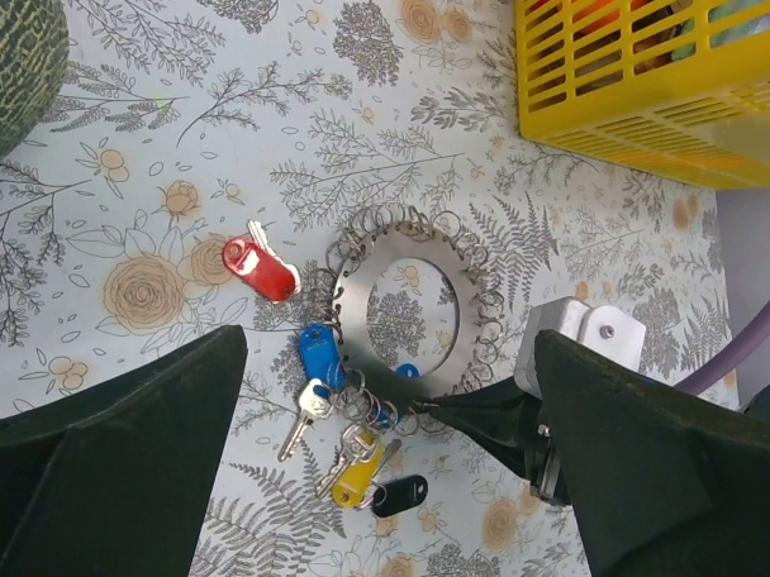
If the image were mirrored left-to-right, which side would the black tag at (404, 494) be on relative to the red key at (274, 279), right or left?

left

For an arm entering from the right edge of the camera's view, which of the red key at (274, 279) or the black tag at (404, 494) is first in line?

the black tag

